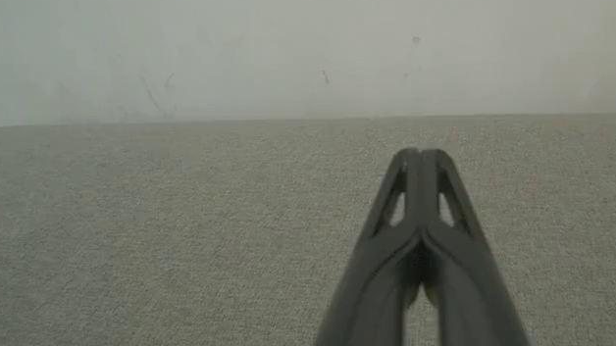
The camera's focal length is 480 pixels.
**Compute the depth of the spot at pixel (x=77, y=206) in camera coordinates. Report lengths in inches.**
17.3

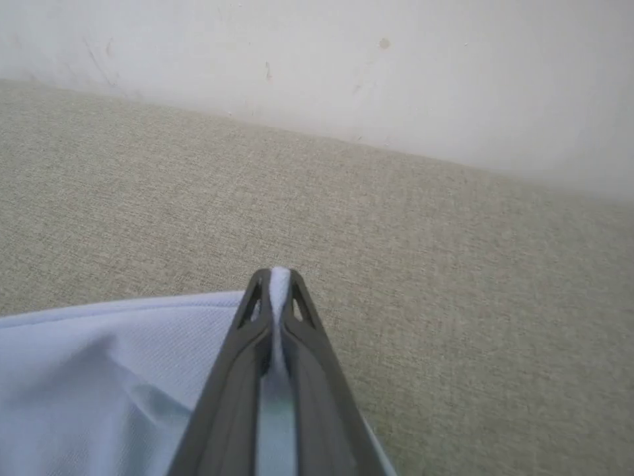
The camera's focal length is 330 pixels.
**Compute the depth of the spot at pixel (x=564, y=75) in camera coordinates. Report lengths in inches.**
12.2

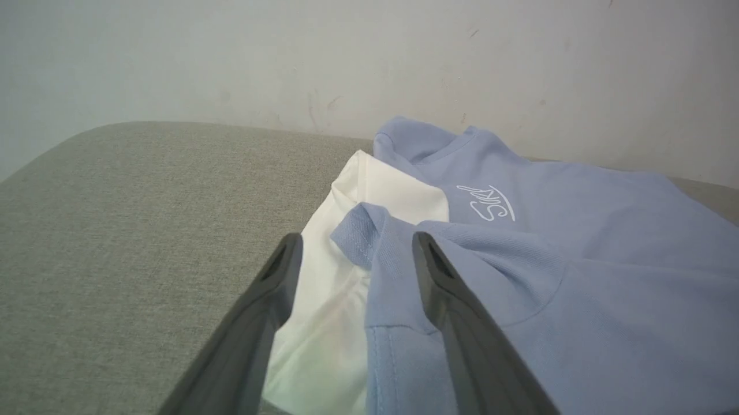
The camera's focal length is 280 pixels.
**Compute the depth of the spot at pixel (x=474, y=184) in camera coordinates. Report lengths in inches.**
11.5

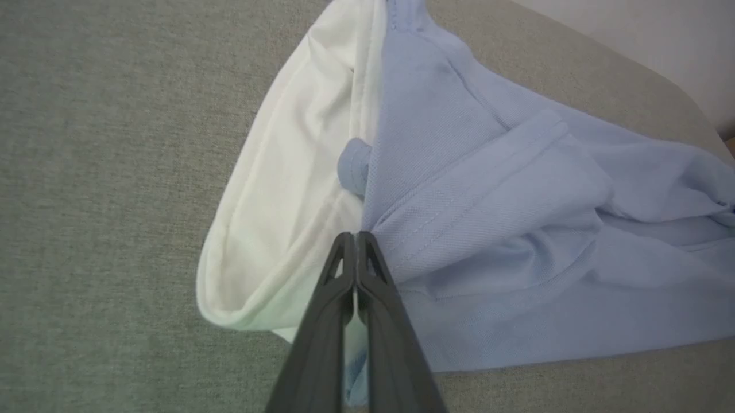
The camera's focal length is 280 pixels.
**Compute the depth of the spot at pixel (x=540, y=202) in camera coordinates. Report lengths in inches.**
5.2

